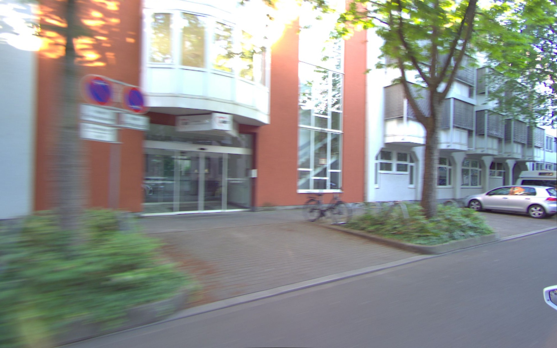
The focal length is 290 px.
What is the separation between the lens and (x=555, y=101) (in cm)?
1872

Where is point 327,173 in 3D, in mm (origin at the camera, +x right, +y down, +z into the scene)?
(2782, -137, 17067)

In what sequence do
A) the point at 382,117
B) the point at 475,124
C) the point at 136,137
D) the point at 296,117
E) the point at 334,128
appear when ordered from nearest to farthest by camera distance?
the point at 136,137
the point at 296,117
the point at 334,128
the point at 382,117
the point at 475,124

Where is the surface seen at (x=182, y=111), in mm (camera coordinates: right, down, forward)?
(-3280, -2065, 9521)

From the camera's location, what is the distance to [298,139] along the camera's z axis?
14963mm

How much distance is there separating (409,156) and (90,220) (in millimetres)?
17475

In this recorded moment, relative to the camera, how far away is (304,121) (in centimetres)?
1518

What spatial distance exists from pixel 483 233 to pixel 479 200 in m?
9.27

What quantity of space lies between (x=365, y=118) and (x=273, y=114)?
5682 millimetres

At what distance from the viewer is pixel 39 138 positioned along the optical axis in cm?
776

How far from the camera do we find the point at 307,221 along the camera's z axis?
934 cm

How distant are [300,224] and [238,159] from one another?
17.8ft

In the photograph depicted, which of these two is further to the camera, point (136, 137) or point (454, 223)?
point (136, 137)

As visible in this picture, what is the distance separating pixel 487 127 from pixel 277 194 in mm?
17555

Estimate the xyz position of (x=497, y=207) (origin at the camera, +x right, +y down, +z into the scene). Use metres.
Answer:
(11.14, 1.54, 14.68)

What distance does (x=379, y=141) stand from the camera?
15.5m

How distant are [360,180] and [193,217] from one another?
9.18 m

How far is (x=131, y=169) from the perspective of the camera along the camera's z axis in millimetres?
9013

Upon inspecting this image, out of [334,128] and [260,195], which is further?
[334,128]

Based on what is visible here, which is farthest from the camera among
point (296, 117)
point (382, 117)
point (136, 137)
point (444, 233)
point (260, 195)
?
point (382, 117)

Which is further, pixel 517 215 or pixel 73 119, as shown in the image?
pixel 517 215

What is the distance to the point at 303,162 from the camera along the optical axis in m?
14.7

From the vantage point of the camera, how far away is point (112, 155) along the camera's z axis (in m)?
8.85
